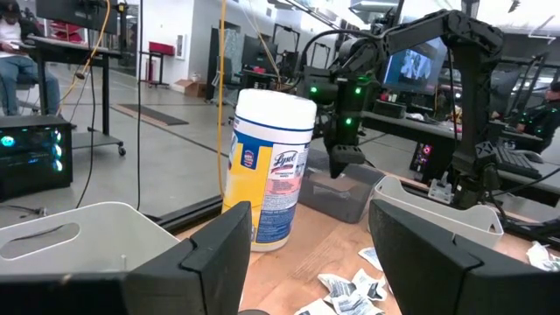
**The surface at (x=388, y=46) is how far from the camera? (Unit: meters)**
Approx. 0.497m

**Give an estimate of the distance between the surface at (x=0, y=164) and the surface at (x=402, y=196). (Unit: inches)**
Approx. 88.1in

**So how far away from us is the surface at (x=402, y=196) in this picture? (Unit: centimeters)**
Approx. 57.3cm

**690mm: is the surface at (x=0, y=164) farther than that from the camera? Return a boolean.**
True

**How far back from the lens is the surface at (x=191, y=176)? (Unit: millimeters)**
Approx. 2505mm

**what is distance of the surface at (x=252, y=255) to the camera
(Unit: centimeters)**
Approx. 38.6cm

